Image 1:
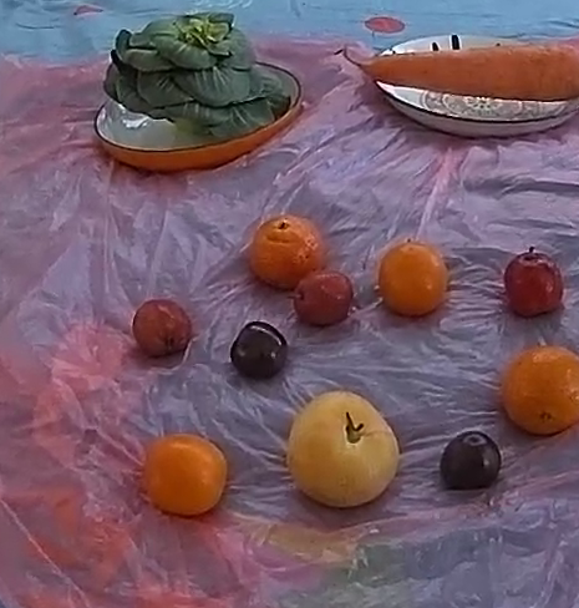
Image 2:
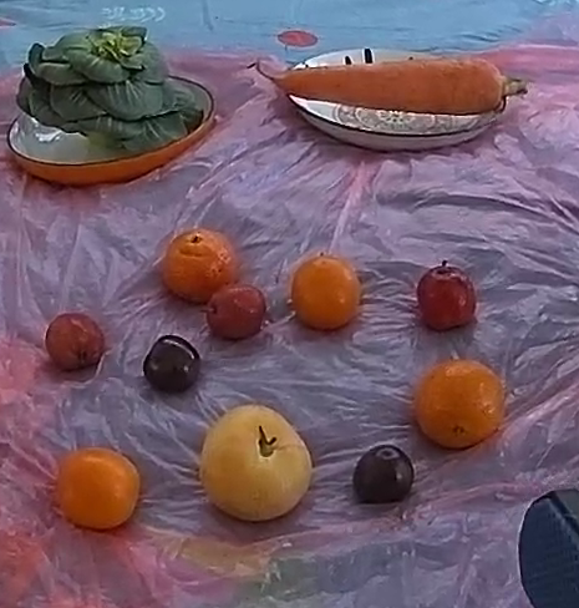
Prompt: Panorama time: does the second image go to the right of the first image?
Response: Yes.

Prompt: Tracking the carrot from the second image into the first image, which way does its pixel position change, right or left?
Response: Right.

